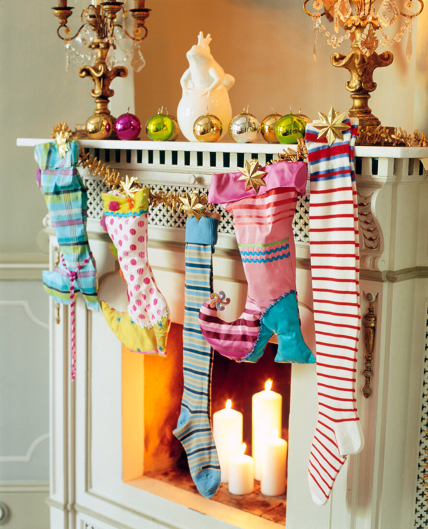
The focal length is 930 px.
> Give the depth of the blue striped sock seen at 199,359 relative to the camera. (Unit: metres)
About 2.136 metres
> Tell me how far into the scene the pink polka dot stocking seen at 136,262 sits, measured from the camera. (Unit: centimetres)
About 215.6 centimetres
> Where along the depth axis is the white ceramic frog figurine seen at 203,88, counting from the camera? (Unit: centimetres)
About 209.0 centimetres
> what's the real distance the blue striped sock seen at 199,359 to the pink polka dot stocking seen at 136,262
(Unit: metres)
About 0.268 metres
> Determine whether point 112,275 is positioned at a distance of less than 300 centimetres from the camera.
Yes
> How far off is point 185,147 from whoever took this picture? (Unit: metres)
About 2.060 metres
